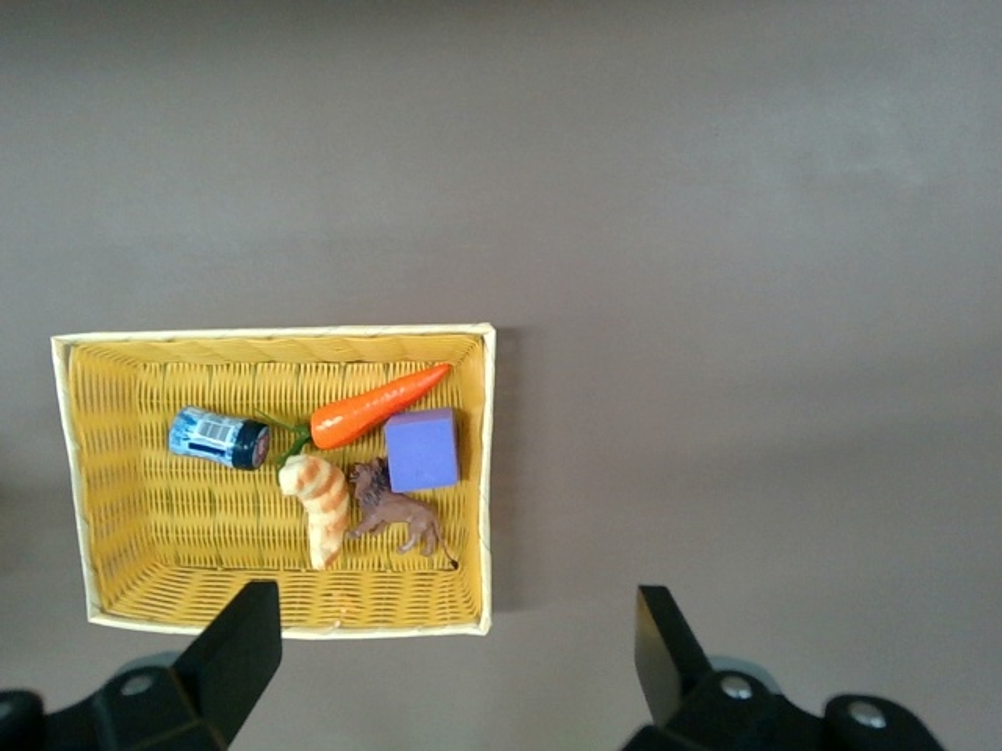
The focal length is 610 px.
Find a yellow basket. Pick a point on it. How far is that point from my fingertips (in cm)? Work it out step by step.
Where the fingertips would meet: at (464, 598), depth ≈ 16.4 cm
Yellow basket: at (176, 531), depth ≈ 62.0 cm
Forward = object depth - fingertip depth = 62.0 - 16.4 = 45.6 cm
Right of the fingertips ≈ -32.8 cm
Down from the fingertips ≈ 9.8 cm
Distance = √(forward² + right² + down²) = √(45.6² + (-32.8)² + 9.8²) = 57.0 cm
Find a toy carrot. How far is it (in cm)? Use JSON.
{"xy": [342, 421], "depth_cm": 56.6}
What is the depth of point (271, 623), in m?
0.145
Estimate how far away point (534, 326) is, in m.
0.589
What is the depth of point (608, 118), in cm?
56.0
